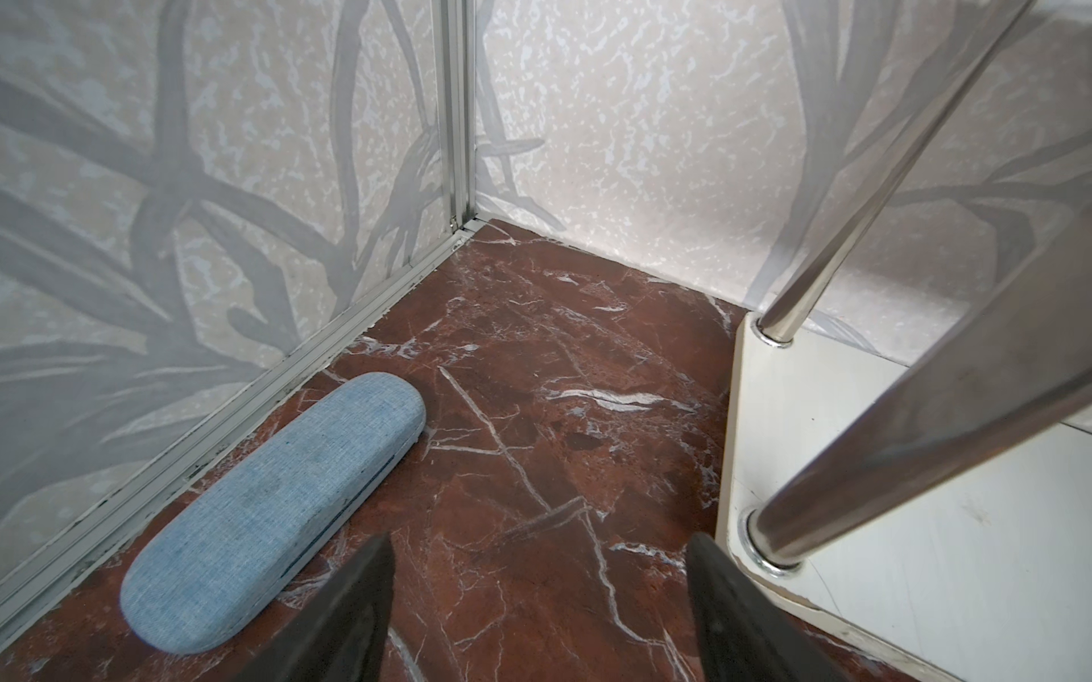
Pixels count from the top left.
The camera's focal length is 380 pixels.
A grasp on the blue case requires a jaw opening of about 6.2 centimeters.
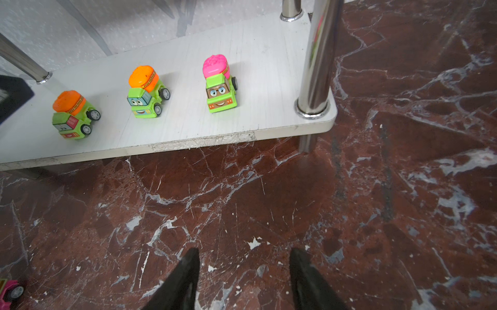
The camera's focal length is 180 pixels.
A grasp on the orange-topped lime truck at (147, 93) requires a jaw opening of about 4.5 centimeters.
